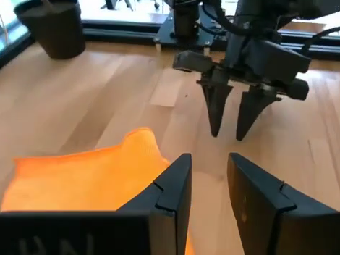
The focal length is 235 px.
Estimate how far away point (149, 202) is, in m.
0.06
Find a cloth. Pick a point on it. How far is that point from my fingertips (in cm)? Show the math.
Where the fingertips would meet: pixel (208, 167), depth ≈ 11.0 cm
Cloth: pixel (90, 178), depth ≈ 30.5 cm
Forward = object depth − fingertip depth = 30.5 − 11.0 = 19.5 cm
Right of the fingertips ≈ -13.5 cm
Down from the fingertips ≈ 4.8 cm
Straight-line distance = √(forward² + right² + down²) = √(19.5² + (-13.5)² + 4.8²) = 24.2 cm
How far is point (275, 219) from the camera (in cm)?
5.8
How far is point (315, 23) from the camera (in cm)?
58.1
